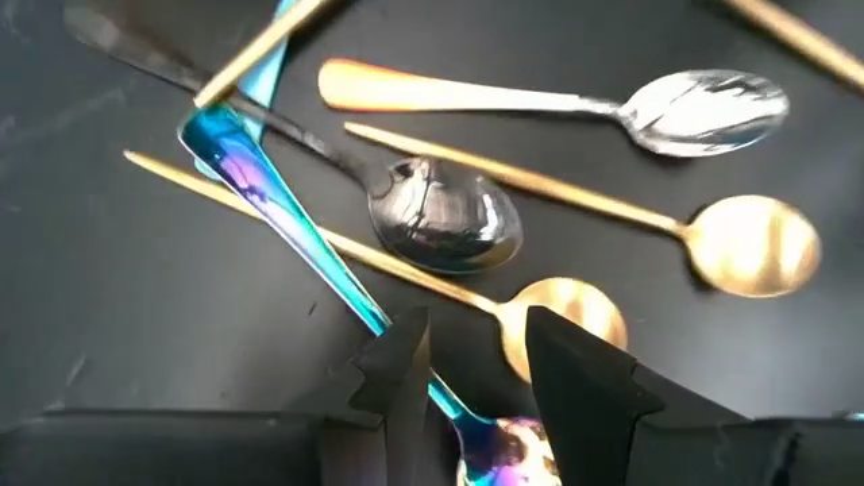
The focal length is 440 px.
In the pointing direction, the distance still to close between the jaws and the teal-blue spoon handle located at (292, 231) is 4.0 cm.
To grasp the teal-blue spoon handle located at (292, 231), the jaws have to slide left.
For the jaws to point directly at the teal-blue spoon handle located at (292, 231), the camera frame direction is up.
